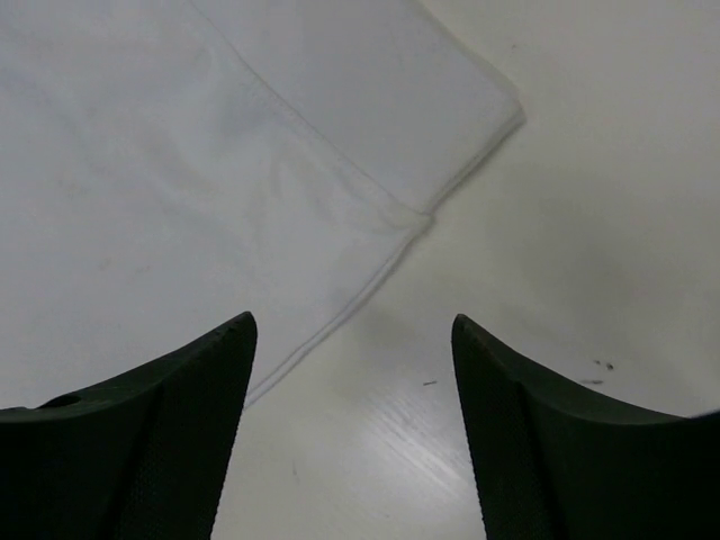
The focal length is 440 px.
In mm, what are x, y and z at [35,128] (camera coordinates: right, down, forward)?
(-178, -73, 231)

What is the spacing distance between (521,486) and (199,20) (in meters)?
0.23

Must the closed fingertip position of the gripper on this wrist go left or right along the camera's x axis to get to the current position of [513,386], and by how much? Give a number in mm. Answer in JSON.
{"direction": "right", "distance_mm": 34}

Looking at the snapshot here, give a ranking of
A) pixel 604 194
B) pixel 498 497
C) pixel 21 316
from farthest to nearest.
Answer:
1. pixel 21 316
2. pixel 604 194
3. pixel 498 497

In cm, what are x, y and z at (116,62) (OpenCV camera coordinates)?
(-12.7, -10.2, 21.8)

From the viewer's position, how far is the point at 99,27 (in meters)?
0.22

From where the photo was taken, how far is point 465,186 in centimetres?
20.7

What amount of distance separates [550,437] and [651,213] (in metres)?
0.17

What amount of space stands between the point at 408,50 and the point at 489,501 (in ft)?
0.59

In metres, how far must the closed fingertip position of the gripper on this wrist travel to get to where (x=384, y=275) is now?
0.07

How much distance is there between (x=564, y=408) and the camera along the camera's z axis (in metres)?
0.07

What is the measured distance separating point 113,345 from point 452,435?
198 millimetres

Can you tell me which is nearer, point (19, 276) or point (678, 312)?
point (678, 312)

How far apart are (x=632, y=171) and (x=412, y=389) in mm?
148

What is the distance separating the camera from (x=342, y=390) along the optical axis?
9.36 inches

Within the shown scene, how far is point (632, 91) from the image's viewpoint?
0.621 feet

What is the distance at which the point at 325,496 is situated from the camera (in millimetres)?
253

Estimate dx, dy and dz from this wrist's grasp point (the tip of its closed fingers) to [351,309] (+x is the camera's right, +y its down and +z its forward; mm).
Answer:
(-4, 3, 78)

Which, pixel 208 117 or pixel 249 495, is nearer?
pixel 208 117

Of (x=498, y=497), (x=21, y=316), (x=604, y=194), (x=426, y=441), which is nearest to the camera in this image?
(x=498, y=497)

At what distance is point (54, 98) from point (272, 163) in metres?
0.12

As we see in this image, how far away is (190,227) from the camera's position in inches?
9.07

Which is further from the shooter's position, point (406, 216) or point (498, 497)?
point (406, 216)

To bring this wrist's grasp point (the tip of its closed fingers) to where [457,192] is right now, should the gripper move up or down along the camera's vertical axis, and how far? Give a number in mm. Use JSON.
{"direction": "up", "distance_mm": 54}

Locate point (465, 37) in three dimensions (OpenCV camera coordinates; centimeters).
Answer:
(4.2, -10.2, 19.5)

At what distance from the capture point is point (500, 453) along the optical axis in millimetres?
92

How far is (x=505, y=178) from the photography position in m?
0.20
